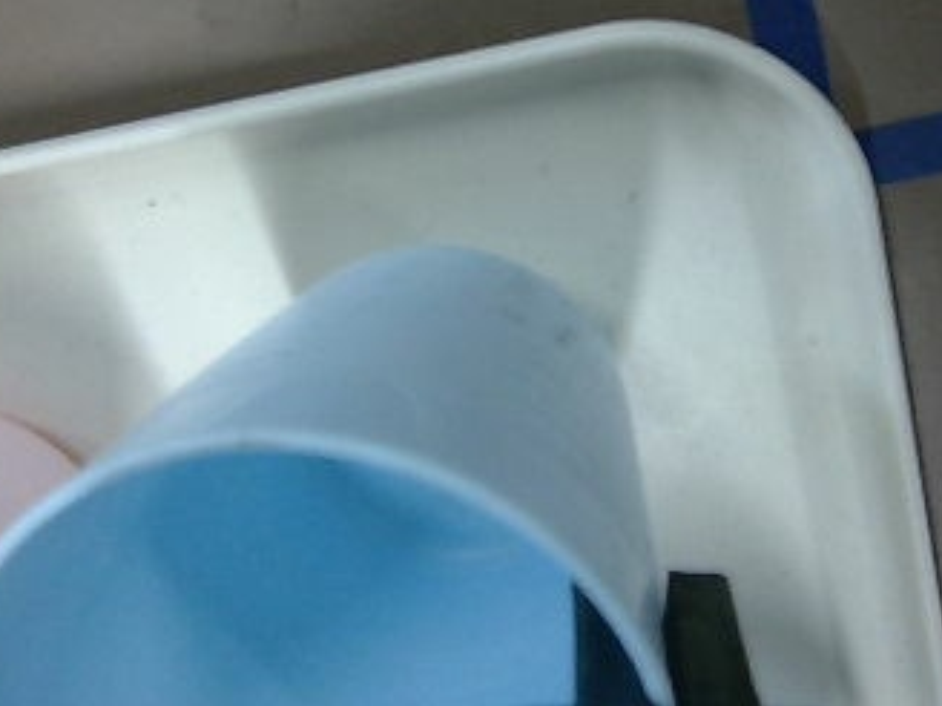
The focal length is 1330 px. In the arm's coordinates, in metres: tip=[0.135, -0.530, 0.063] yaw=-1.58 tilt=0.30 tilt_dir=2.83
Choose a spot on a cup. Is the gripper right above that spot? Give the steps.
Cup: pixel (320, 566)
Where the gripper would land: (670, 367)
Offset right in the picture ≈ -0.050 m
Offset up in the picture ≈ -0.011 m
Picture right, in the arm's axes = (cos(yaw), sin(yaw)) = (cos(-1.58), sin(-1.58)) = (-0.009, -1.000)
Picture up, in the arm's axes = (-sin(yaw), cos(yaw)) = (1.000, -0.009)
Move = offset right × picture right + offset up × picture up = -0.050 × (-0.009, -1.000) + (-0.011) × (1.000, -0.009) = (-0.011, 0.050) m
New position = tip + move = (0.135, -0.530) + (-0.011, 0.050) = (0.124, -0.480) m
Distance to move = √((-0.011)² + 0.050²) = 0.051 m
Lined up (within 0.02 m)? 0.051 ≥ 0.02, so no
